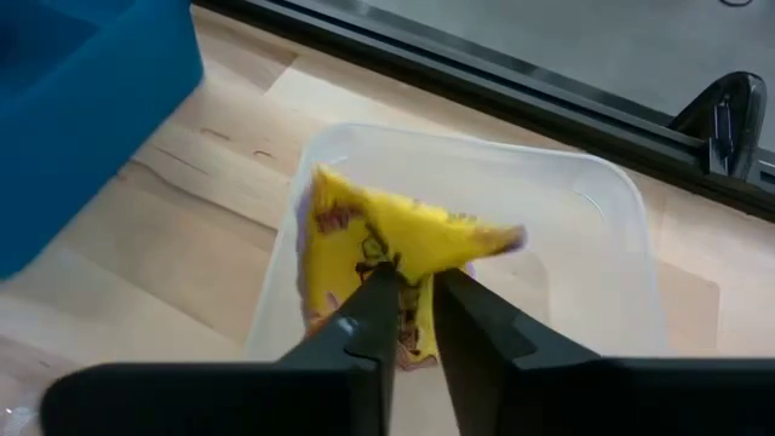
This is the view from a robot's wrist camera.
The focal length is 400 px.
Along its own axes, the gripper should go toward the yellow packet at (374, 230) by 14mm to the left and 16mm up.
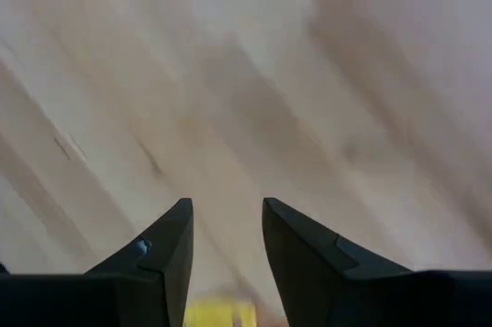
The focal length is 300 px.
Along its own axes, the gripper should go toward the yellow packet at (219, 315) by 2mm to the left and 114mm down.
